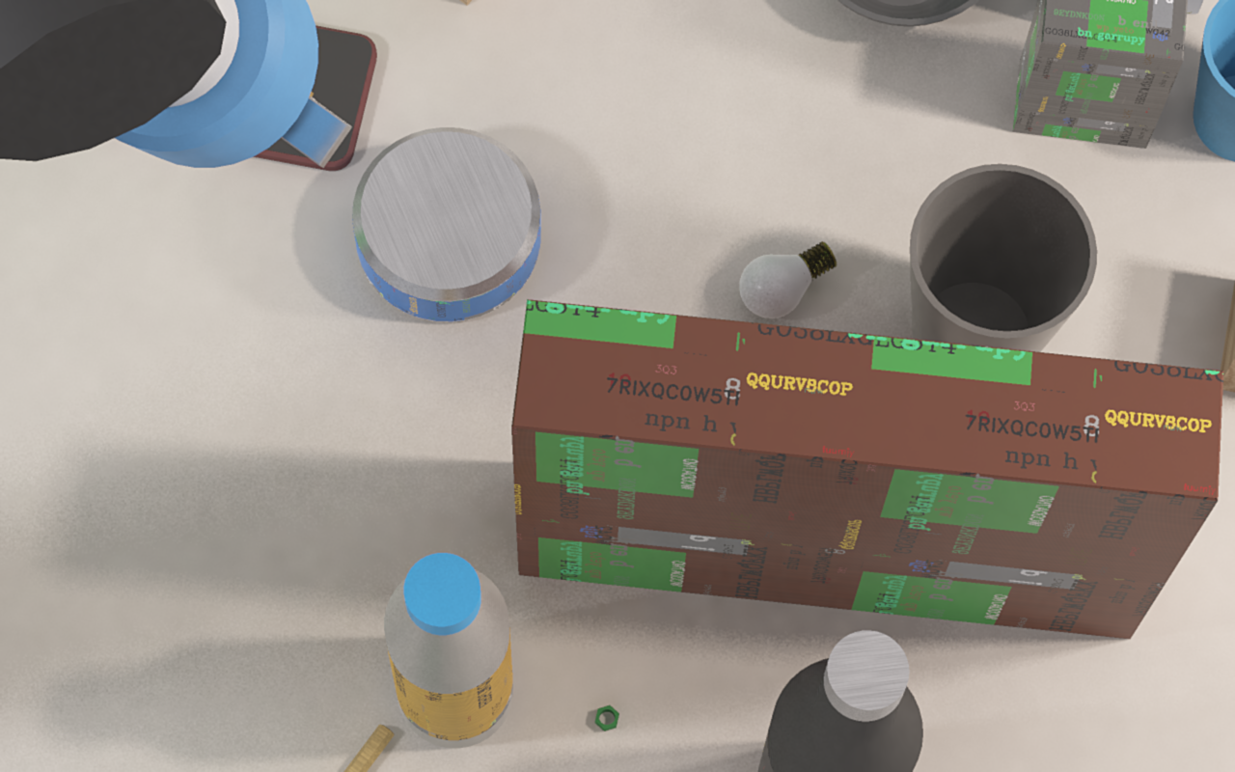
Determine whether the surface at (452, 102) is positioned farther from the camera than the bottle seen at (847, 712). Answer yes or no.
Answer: Yes.
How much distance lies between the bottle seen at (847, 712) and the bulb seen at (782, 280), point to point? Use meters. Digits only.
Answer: 0.31
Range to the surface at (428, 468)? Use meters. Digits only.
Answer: 1.43
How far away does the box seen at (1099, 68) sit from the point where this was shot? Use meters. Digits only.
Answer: 1.42
